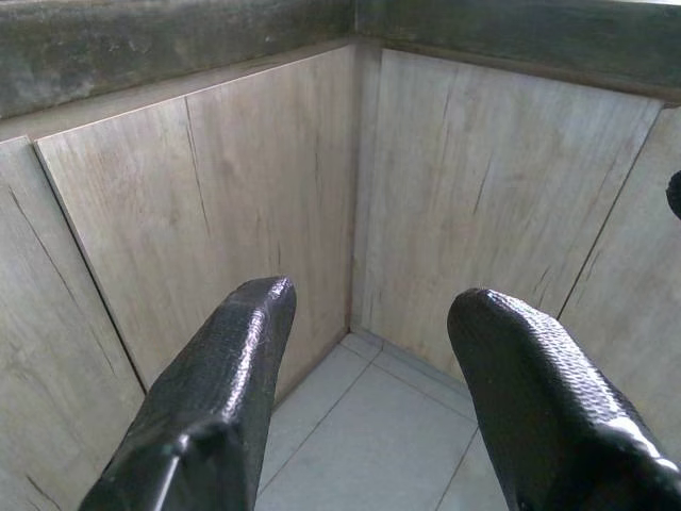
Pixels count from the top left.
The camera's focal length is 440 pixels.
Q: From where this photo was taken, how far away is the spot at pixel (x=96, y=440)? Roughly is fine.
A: 562 mm
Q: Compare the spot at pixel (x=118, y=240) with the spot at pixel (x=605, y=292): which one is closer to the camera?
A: The spot at pixel (x=118, y=240)
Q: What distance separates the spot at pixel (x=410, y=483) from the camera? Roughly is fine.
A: 834 mm
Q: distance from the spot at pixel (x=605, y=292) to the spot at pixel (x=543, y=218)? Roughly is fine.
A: 151 mm
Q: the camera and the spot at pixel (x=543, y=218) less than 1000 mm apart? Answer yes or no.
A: Yes
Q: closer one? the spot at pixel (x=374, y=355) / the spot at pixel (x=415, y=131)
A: The spot at pixel (x=415, y=131)
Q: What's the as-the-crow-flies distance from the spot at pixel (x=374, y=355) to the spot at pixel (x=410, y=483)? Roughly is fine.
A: 302 mm
